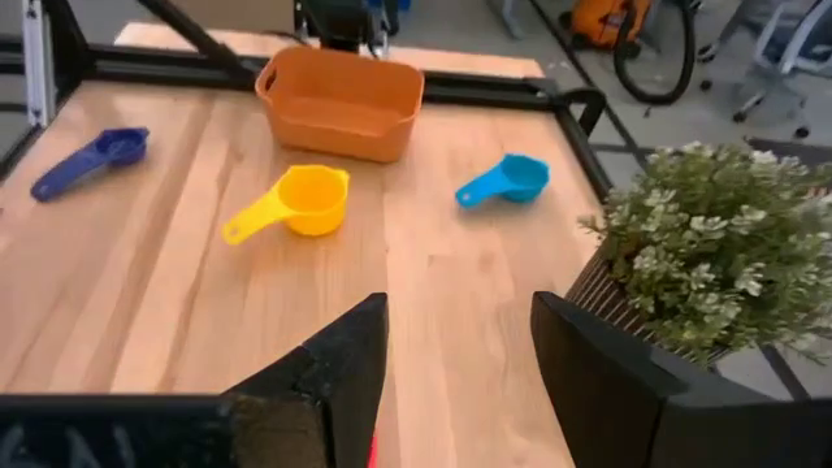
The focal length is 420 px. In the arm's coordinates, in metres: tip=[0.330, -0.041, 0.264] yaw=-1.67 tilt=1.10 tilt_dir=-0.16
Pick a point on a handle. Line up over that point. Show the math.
Handle: at (267, 212)
Spot straight below the gripper: below the image
Error right in the image ≈ -0.138 m
Error up in the image ≈ 0.239 m
Image right, in the arm's axes = (cos(yaw), sin(yaw)) = (cos(-1.67), sin(-1.67)) = (-0.099, -0.995)
Image up, in the arm's axes = (-sin(yaw), cos(yaw)) = (0.995, -0.099)
Move = error right × image right + error up × image up = -0.138 × (-0.099, -0.995) + 0.239 × (0.995, -0.099) = (0.251, 0.114) m
Goal = tip + move = (0.330, -0.041) + (0.251, 0.114) = (0.581, 0.073) m
Distance to move = √(0.251² + 0.114²) = 0.276 m
Lined up already (within 0.02 m)? 0.276 ≥ 0.02, so no
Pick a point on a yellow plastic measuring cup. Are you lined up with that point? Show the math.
Yellow plastic measuring cup: at (304, 202)
Spot straight below the gripper: below the image
Error right in the image ≈ -0.110 m
Error up in the image ≈ 0.281 m
Image right, in the arm's axes = (cos(yaw), sin(yaw)) = (cos(-1.67), sin(-1.67)) = (-0.099, -0.995)
Image up, in the arm's axes = (-sin(yaw), cos(yaw)) = (0.995, -0.099)
Move = error right × image right + error up × image up = -0.110 × (-0.099, -0.995) + 0.281 × (0.995, -0.099) = (0.290, 0.082) m
Goal = tip + move = (0.330, -0.041) + (0.290, 0.082) = (0.620, 0.041) m
Distance to move = √(0.290² + 0.082²) = 0.301 m
Lined up (within 0.02 m)? 0.301 ≥ 0.02, so no
